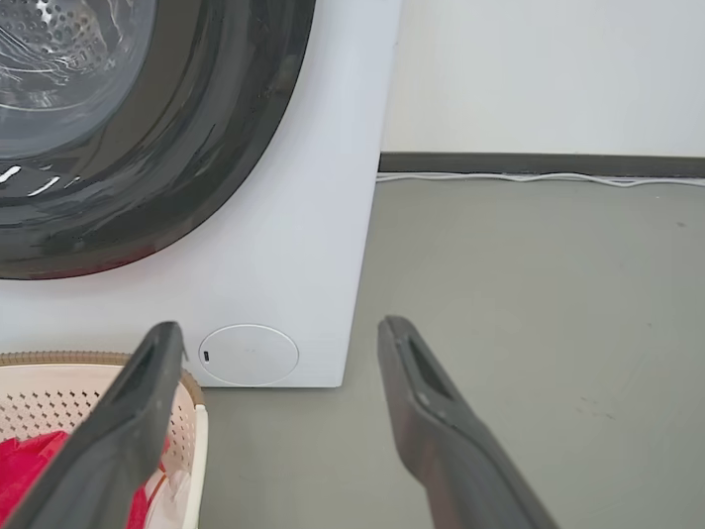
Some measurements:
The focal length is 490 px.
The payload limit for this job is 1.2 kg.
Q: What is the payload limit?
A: 1.2 kg
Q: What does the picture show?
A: A gripper's two grey fingers are in front of a white front-loading washing machine, with a basket holding red fabric at the lower left and a grey floor to the right.
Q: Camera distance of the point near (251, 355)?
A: 493 mm
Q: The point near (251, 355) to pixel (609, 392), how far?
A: 393 mm
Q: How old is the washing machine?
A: The photo can't show how old the washing machine is.
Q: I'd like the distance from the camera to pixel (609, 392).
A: 582 mm
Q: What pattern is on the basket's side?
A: The basket's side is dotted with small holes.
